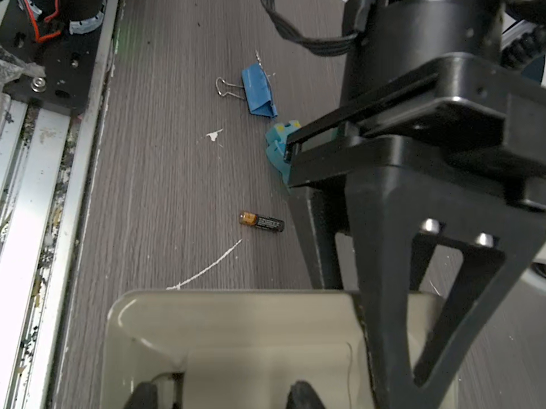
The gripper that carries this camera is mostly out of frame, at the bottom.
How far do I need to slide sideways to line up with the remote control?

Estimate: 0.5 cm right.

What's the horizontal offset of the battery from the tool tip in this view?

I'd say 3.5 cm right.

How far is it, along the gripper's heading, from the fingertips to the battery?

22.1 cm more.

